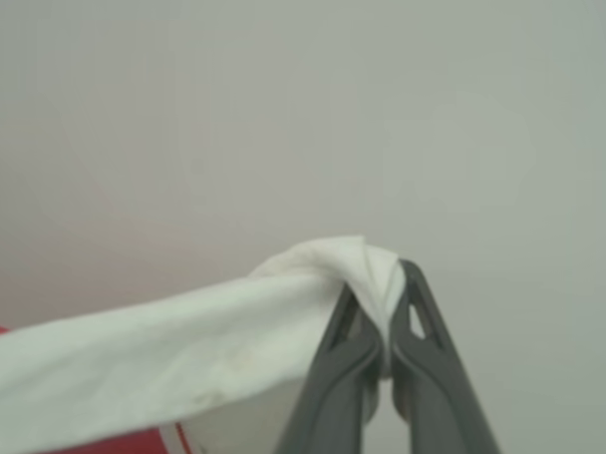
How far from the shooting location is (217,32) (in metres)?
0.362

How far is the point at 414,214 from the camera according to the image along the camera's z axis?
0.377m

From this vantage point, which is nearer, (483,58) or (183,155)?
(483,58)

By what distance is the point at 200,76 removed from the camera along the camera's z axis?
374 millimetres

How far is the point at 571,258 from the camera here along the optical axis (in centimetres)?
36.3

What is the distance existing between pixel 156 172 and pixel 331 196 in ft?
0.449

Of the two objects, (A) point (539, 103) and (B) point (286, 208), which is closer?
(A) point (539, 103)

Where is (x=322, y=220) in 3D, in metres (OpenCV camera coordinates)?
(0.016, -0.005, 0.389)

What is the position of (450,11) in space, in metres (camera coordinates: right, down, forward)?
(0.097, -0.142, 0.314)

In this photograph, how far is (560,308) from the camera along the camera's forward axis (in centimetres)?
37.6

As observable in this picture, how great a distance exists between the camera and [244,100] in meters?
0.374

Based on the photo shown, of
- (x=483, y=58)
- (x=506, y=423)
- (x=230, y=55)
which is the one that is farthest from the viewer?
(x=506, y=423)

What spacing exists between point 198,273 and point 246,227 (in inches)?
2.33

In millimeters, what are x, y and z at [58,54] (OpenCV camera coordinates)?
(-176, -126, 387)

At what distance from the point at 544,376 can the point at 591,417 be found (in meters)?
0.065

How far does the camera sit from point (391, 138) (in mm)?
363

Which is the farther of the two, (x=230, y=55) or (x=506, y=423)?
(x=506, y=423)

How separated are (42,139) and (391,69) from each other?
0.272 metres

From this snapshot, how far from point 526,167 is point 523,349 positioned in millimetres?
158

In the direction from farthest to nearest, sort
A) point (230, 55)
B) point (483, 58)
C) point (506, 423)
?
point (506, 423), point (230, 55), point (483, 58)

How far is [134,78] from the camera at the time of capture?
382 millimetres

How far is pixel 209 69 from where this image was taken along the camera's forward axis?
371 mm

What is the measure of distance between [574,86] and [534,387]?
0.839ft
